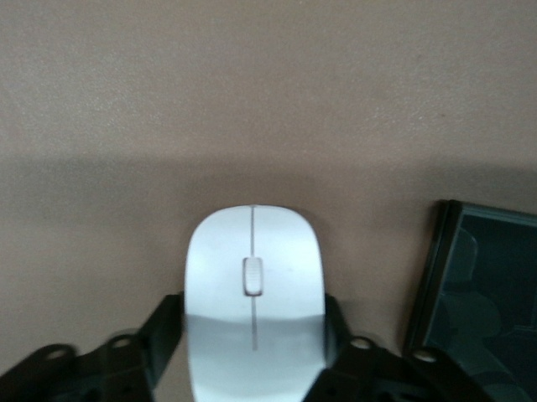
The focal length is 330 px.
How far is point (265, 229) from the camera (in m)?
0.129
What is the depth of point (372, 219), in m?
0.140
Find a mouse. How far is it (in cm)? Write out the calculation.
Pixel: (254, 285)
Edges: (184, 304), (324, 302)
Size in the image = sqrt((324 - 184)^2 + (304 - 302)^2) = 140 px
Real size ≈ 5.5 cm
Distance = focal length * real size / size in the image = 330 * 5.5 / 140 = 13.0 cm
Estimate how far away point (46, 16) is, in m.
0.132
